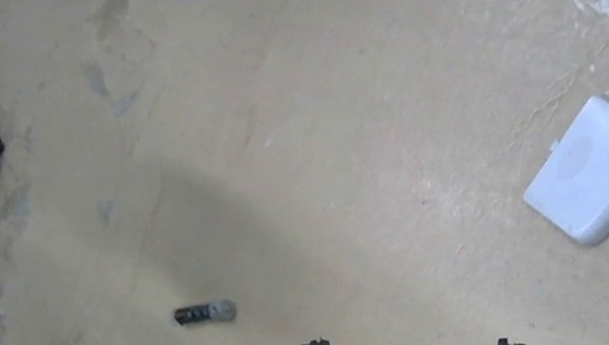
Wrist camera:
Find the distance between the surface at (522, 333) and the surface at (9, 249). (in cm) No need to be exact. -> 42 cm
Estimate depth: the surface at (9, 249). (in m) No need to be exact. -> 0.50 m
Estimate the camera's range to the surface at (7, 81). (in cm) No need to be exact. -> 54 cm
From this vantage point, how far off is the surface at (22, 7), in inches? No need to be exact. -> 21 in
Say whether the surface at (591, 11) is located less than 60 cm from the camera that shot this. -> Yes
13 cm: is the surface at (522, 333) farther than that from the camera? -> Yes
